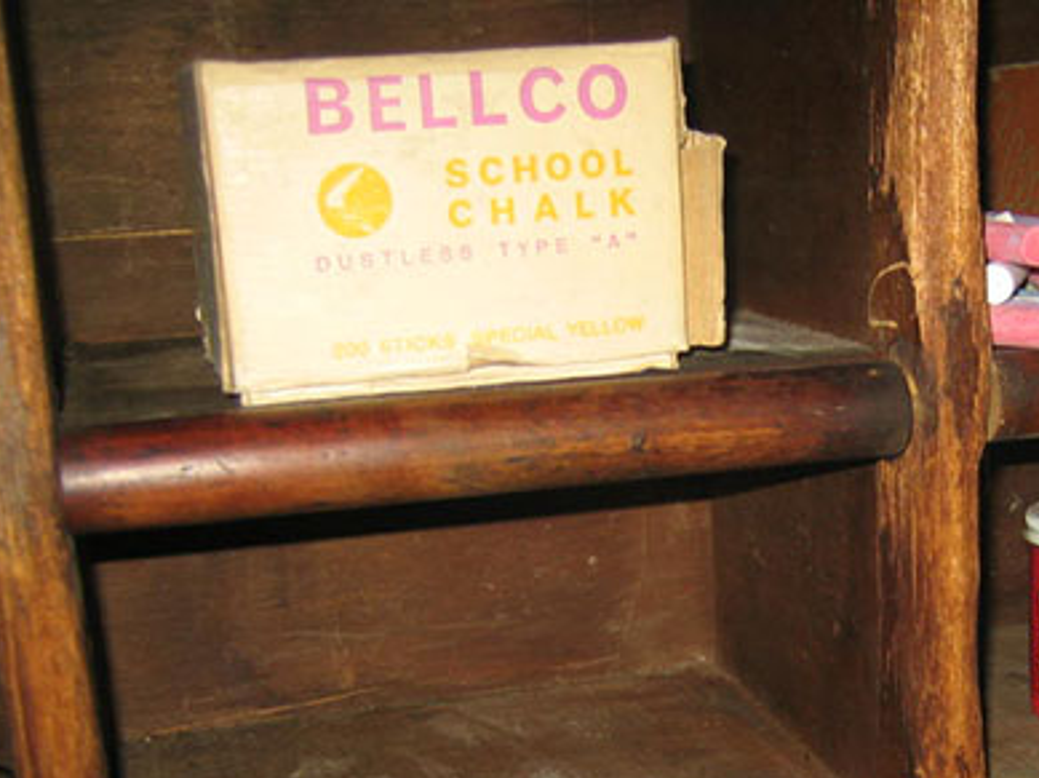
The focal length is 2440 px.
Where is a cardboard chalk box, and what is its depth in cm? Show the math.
Location: (452, 217)
Edge pixels: (206, 228), (719, 207)
Apparent span = √((719 − 206)² + (228 − 207)²) = 513 px
Real span ≈ 16.1 cm
Distance from the camera = focal length × real span / apparent span = 2440 × 16.1 / 513 = 76.6 cm
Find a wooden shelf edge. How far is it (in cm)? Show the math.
Location: (484, 445)
Edge pixels: (60, 485), (909, 405)
Apparent span = √((909 − 60)² + (485 − 405)²) = 853 px
Real span ≈ 26.7 cm
Distance from the camera = focal length × real span / apparent span = 2440 × 26.7 / 853 = 76.4 cm
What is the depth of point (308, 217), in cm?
75.3
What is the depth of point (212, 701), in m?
0.99
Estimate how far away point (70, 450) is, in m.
0.72
